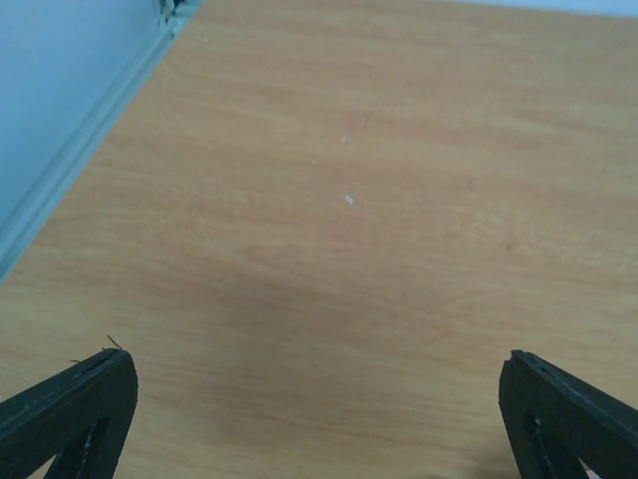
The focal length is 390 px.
I'm trying to tell which is farther from the camera, the spot at pixel (415, 407) or the spot at pixel (310, 23). -> It's the spot at pixel (310, 23).
Estimate the distance between the camera and the spot at pixel (183, 243). -> I'd say 25.4 centimetres.
How far does the spot at pixel (449, 20) sit from the spot at pixel (310, 23)? -> Just about 14.7 centimetres.
I'm trying to tell which is farther from the camera, the spot at pixel (449, 20) or the spot at pixel (142, 137). -> The spot at pixel (449, 20) is farther.
Find the distance between the spot at pixel (340, 130) and the camera. -> It's roughly 31.4 centimetres from the lens.
I'd like the distance from the camera to the spot at pixel (211, 143). -> Estimated at 30.6 centimetres.
